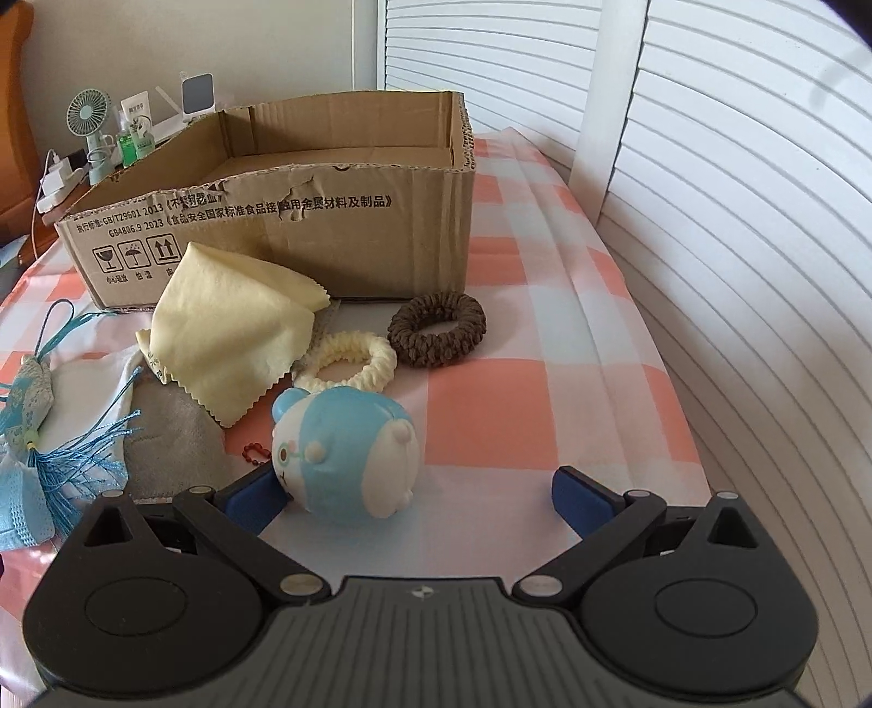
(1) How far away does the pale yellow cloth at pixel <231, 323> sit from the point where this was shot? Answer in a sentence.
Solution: The estimated depth of the pale yellow cloth at pixel <231, 323> from the camera is 157 millimeters.
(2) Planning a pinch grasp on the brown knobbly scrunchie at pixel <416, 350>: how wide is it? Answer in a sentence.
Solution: The real-world width of the brown knobbly scrunchie at pixel <416, 350> is close to 47 millimeters.
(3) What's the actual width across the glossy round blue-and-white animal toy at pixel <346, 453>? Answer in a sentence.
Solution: The width of the glossy round blue-and-white animal toy at pixel <346, 453> is 44 millimeters.
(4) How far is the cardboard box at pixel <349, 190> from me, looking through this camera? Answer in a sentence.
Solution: Seen from the camera, the cardboard box at pixel <349, 190> lies at a depth of 165 millimeters.
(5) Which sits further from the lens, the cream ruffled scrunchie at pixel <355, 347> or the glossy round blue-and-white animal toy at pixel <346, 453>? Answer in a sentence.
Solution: Of the glossy round blue-and-white animal toy at pixel <346, 453> and the cream ruffled scrunchie at pixel <355, 347>, the one with the larger depth is the cream ruffled scrunchie.
